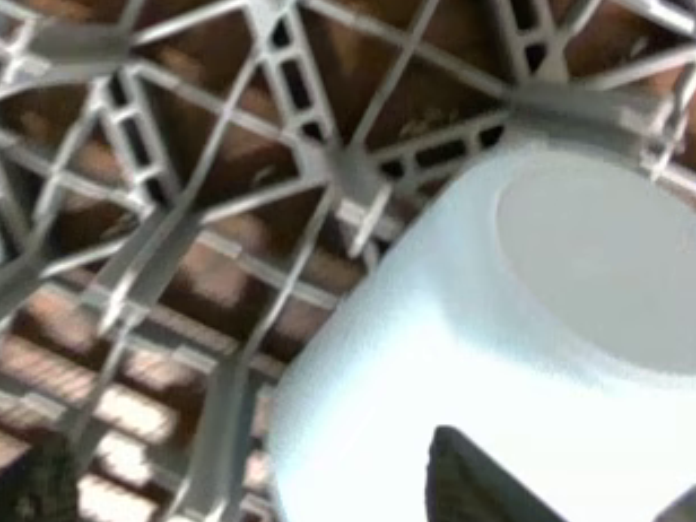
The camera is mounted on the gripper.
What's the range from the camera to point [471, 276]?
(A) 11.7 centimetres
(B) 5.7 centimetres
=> A
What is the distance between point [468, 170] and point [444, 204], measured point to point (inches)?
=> 0.3 inches
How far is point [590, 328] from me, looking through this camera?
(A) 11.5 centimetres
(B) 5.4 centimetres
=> A
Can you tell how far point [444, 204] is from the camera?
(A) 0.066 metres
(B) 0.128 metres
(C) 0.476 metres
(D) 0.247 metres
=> B
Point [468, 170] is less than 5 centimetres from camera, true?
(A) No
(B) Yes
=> A
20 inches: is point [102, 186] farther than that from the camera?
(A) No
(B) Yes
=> A
